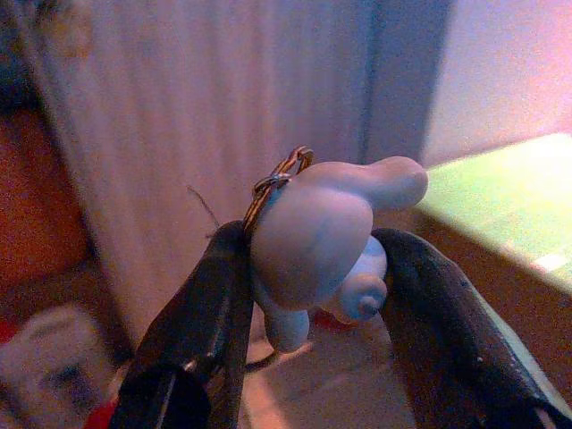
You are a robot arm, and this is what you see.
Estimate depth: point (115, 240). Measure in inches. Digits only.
23.4

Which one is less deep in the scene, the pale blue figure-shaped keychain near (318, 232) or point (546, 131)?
pale blue figure-shaped keychain near (318, 232)

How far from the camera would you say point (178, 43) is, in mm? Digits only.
508

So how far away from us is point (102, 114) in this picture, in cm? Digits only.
50.5

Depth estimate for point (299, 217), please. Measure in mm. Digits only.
76

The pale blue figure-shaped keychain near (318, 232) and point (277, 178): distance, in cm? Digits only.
1.5

